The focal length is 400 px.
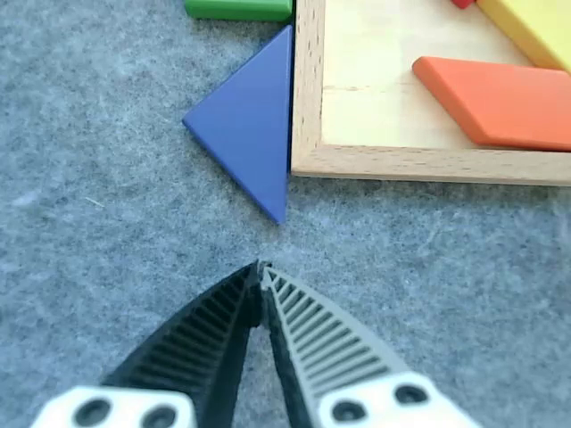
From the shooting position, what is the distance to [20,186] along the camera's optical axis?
134mm

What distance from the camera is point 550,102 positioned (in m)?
0.129

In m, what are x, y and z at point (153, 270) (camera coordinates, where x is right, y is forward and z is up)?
(-0.043, 0.133, -0.019)

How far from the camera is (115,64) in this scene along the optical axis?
0.453 ft

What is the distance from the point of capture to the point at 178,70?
0.454 feet

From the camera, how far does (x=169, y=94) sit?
0.138 meters

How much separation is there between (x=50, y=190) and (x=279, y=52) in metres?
0.088

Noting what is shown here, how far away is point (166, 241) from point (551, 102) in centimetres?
13.2

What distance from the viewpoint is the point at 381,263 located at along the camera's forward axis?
134 mm

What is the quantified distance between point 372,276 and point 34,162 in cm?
11.9

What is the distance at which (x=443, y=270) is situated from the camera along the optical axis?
134mm

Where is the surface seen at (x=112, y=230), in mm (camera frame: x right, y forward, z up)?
(-57, 134, -5)

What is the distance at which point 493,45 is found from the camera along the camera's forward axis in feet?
0.452

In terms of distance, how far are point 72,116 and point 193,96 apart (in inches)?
1.61

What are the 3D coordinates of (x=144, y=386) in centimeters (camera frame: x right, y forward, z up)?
(-2.8, 7.9, -3.4)

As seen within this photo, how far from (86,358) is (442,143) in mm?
136

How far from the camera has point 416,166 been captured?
0.128 m

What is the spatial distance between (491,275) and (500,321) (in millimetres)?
15
